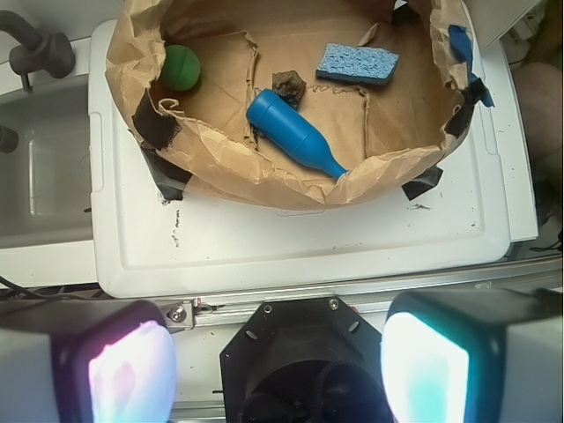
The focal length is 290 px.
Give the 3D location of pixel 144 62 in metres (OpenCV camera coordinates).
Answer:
(-0.081, -0.100, 0.183)

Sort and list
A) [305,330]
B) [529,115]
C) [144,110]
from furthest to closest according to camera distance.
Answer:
[529,115]
[305,330]
[144,110]

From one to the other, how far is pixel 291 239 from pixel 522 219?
0.234 m

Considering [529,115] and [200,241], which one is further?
[529,115]

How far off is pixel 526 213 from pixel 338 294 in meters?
0.209

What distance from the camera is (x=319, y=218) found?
27.6cm

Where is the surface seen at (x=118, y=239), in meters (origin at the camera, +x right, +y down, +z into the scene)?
(-0.146, 0.023, 0.279)

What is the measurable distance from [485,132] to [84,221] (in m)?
0.468

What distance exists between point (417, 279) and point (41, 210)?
0.454 meters

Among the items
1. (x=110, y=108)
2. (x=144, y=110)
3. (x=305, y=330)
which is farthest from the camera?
(x=110, y=108)

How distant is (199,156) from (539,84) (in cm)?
52.1

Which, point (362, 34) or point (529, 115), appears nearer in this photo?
point (362, 34)

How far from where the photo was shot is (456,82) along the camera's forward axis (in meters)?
0.162

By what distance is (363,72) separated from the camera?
254mm

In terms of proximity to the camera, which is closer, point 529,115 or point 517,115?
point 517,115

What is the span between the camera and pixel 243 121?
27.7cm

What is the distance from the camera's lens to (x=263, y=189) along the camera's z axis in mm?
165

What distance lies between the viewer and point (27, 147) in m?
0.372

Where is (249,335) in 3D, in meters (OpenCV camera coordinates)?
(-0.017, 0.109, 0.262)

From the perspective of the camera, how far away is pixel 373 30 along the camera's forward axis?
0.265 metres

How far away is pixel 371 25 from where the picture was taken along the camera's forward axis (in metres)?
0.284

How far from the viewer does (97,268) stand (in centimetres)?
28.0

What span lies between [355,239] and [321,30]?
0.213 meters
